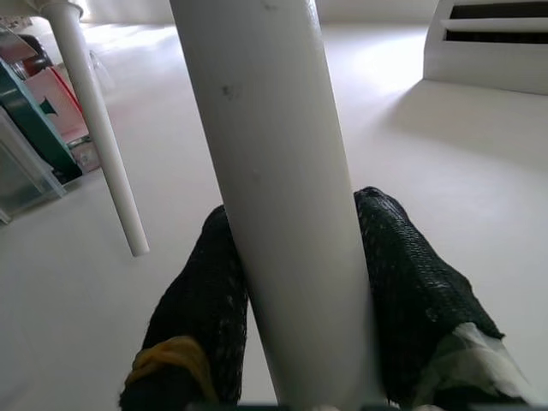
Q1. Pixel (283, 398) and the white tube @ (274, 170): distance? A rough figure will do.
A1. 2 in

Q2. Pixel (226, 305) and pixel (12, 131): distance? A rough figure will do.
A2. 37 in

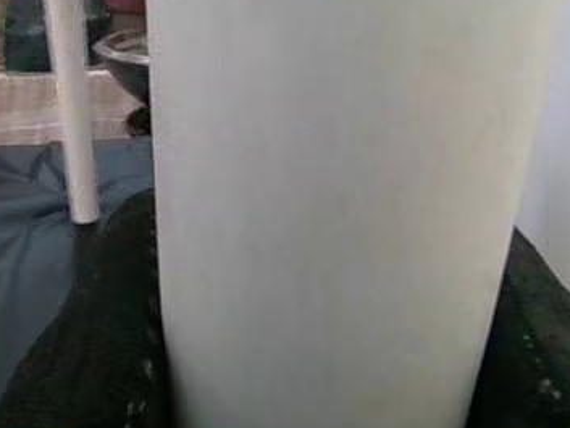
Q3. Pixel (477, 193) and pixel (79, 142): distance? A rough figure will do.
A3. 23 in

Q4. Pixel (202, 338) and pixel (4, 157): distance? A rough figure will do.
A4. 34 in

